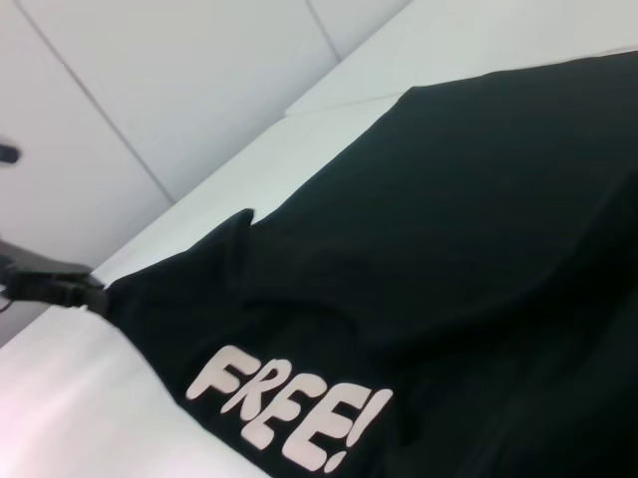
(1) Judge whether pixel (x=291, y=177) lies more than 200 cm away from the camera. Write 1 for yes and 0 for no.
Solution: 0
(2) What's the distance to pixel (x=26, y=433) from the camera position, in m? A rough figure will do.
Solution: 0.53 m
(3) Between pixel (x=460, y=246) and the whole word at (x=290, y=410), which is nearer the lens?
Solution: the whole word at (x=290, y=410)
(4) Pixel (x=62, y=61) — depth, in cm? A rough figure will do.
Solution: 86 cm
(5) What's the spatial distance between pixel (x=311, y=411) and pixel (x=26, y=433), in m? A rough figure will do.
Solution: 0.32 m
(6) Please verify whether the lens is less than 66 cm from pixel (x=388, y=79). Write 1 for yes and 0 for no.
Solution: 0
